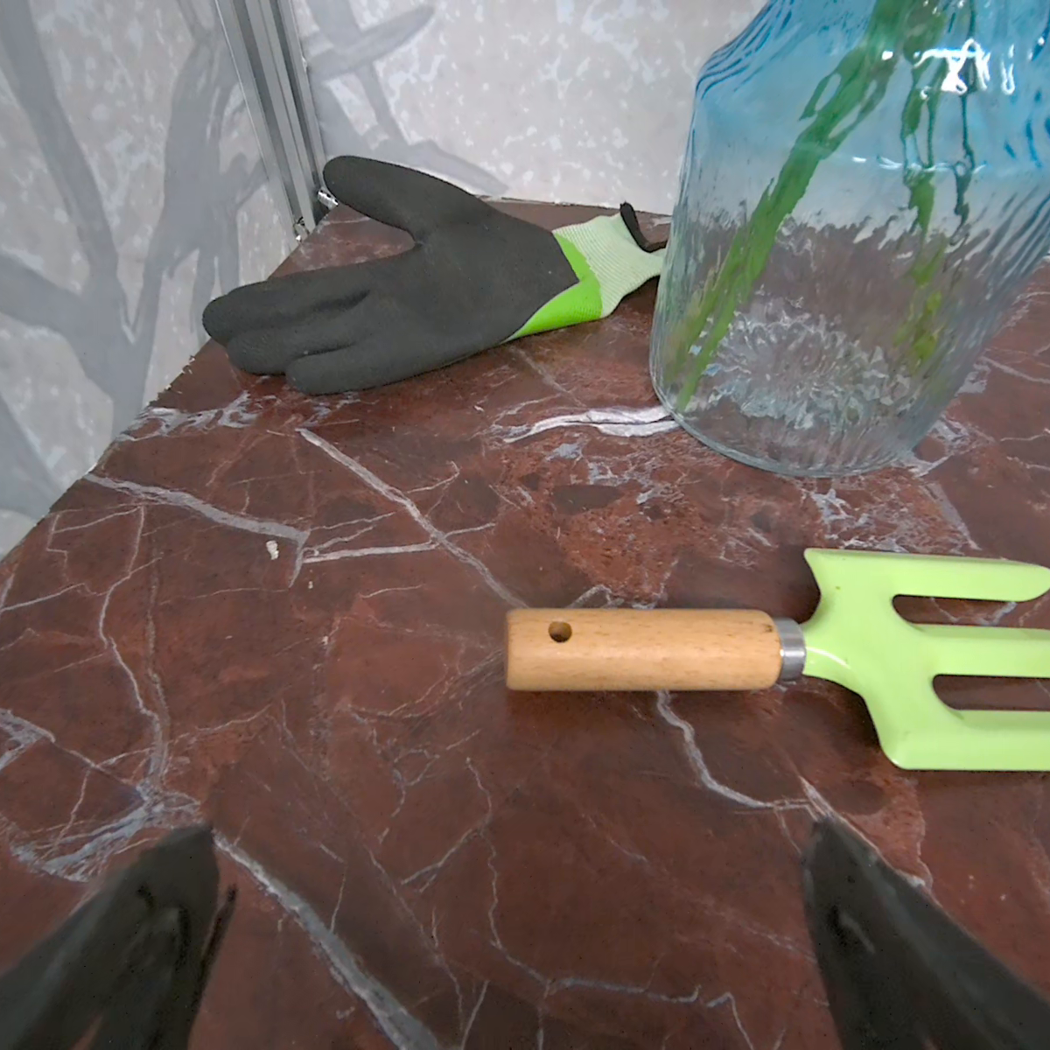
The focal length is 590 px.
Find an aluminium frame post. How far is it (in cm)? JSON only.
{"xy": [277, 99], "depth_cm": 37.9}
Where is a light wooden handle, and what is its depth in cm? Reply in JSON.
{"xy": [658, 652], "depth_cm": 16.8}
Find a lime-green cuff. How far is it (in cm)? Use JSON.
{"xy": [569, 307], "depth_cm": 29.5}
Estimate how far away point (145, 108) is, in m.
0.317
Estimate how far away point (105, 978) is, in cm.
7.1
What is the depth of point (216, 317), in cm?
27.6
